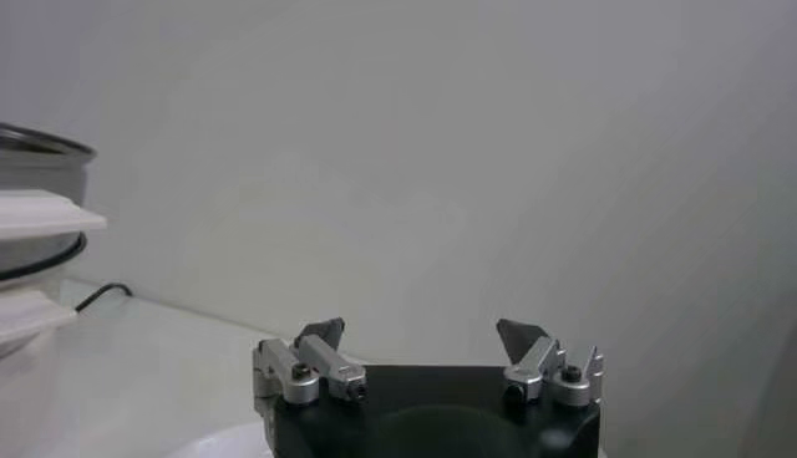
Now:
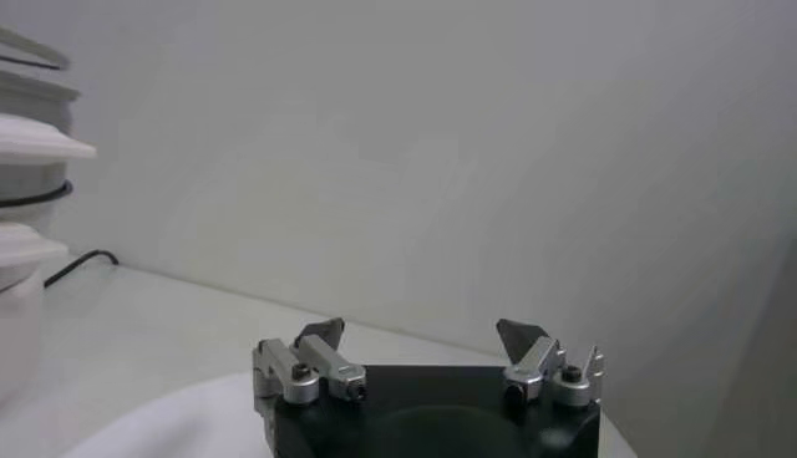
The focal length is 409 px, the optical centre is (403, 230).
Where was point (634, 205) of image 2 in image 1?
[643, 248]
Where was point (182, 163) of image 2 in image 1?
[195, 199]
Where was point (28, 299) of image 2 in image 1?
[39, 352]
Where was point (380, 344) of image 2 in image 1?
hidden
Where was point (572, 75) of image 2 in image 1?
[579, 117]
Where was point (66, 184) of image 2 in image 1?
[80, 238]
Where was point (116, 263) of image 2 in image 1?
[130, 294]
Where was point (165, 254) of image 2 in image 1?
[177, 286]
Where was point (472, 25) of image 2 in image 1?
[480, 68]
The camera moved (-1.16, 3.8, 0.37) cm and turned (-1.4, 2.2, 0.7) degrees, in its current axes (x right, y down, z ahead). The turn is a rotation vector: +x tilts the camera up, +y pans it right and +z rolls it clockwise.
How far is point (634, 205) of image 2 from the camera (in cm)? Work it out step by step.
Same point in image 1: (643, 248)
Lens distortion: small
With the camera's turn undone = (643, 248) rotated by (1.4, -2.2, -0.7) degrees = (622, 235)
Parallax in y = 235 - 205 = 30 px
Pixels from centre = 235 - 230 = 5 px
Depth = (focal length * move down - pixels from centre * move ahead) / parallax = (409 * 3.8 - 5 * 0.37) / 30 = (1554.2 - 1.85) / 30 = 1552.35 / 30 = 51.7 cm
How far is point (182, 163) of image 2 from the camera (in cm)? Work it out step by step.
Same point in image 1: (195, 199)
Lens distortion: small
With the camera's turn undone = (195, 199) rotated by (1.4, -2.2, -0.7) degrees = (174, 191)
Parallax in y = 191 - 163 = 28 px
Pixels from centre = 191 - 230 = -39 px
Depth = (focal length * move down - pixels from centre * move ahead) / parallax = (409 * 3.8 - (-39) * 0.37) / 28 = (1554.2 - (-14.43)) / 28 = 1568.63 / 28 = 56.0 cm
